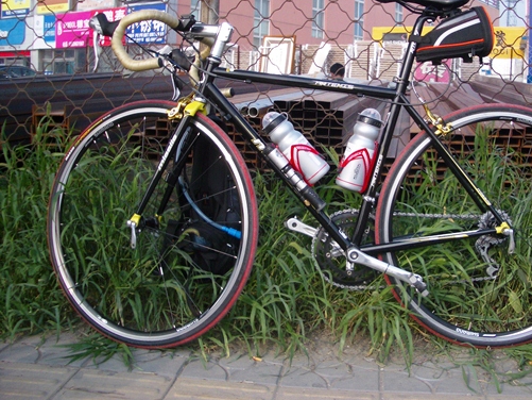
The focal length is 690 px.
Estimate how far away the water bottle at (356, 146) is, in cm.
187.0
